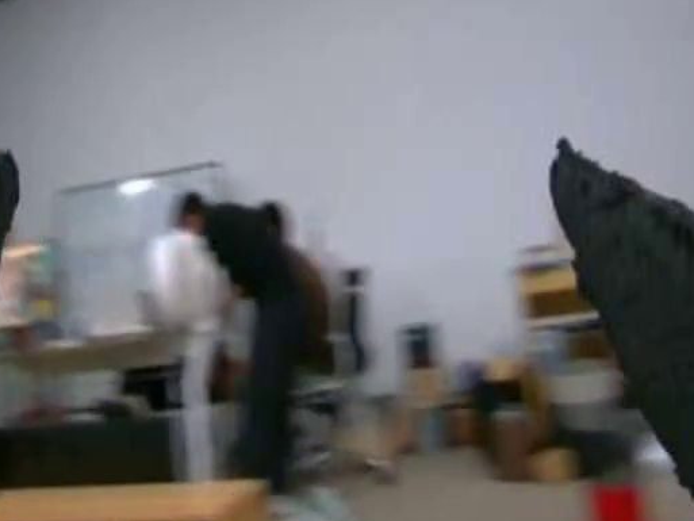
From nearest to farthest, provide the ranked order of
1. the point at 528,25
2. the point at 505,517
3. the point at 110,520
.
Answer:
the point at 110,520 → the point at 505,517 → the point at 528,25

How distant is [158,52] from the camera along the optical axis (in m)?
5.01

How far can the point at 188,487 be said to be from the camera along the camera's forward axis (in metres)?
1.92

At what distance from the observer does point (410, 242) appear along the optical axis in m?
4.50

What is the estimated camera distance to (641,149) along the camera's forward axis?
167.44 inches

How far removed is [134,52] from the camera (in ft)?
16.59

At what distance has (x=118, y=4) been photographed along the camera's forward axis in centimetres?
511.9

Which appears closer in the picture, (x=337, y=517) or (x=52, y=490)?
(x=52, y=490)

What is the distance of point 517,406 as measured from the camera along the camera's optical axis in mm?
3570

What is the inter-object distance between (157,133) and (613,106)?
3149 millimetres

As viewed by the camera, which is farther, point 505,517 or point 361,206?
point 361,206

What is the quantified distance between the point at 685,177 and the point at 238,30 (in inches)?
118.01

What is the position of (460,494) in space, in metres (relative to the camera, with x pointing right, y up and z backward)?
(0.515, -0.824, -3.338)

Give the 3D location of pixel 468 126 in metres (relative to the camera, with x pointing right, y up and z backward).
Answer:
(0.776, 0.667, -4.478)

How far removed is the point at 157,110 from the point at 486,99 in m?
2.43

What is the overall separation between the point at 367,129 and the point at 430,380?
4.426 feet

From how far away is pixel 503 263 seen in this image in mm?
4365

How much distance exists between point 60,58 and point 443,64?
312.6cm

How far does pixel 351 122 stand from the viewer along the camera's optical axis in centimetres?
465.0

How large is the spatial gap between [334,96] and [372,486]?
81.62 inches

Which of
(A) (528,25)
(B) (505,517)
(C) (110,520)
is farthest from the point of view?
(A) (528,25)

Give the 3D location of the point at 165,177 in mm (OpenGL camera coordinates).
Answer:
(-1392, 471, -4902)

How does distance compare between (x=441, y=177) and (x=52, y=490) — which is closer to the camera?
(x=52, y=490)
